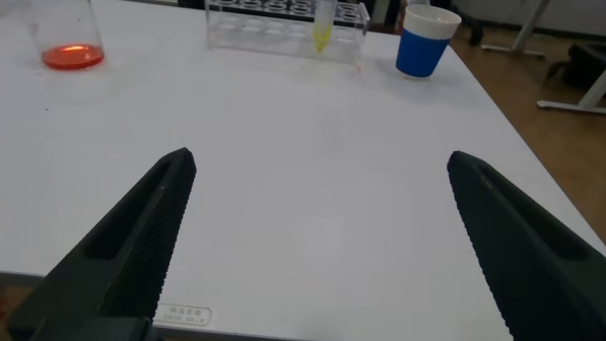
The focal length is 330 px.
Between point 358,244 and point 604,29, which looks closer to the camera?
point 358,244

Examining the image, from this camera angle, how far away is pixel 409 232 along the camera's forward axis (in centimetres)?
28.4

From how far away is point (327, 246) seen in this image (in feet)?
0.866

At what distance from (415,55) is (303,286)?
0.388 m

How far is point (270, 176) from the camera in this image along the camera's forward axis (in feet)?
1.041

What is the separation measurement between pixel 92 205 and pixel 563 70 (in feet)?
10.324

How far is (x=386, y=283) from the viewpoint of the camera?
24.5cm

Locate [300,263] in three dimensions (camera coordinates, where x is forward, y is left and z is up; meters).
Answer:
(0.250, 0.002, -0.071)

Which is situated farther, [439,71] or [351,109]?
[439,71]

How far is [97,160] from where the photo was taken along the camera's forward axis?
0.304 metres

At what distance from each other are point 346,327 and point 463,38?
3.268 meters

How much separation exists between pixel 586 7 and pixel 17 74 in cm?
433.4

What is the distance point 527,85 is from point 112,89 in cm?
266.9

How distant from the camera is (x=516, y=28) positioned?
324.4cm

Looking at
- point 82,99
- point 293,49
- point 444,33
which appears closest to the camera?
point 82,99

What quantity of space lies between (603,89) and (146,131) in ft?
8.398

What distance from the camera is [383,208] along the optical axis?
0.993 ft

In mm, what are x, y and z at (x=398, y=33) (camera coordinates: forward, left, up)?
(1290, -371, 531)

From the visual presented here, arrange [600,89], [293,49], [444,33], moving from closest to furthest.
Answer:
[444,33], [293,49], [600,89]

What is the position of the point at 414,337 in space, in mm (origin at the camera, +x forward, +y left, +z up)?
(218, -75, -111)

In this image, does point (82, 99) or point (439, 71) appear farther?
point (439, 71)

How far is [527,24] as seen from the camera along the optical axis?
2.610 metres

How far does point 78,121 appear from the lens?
0.344m
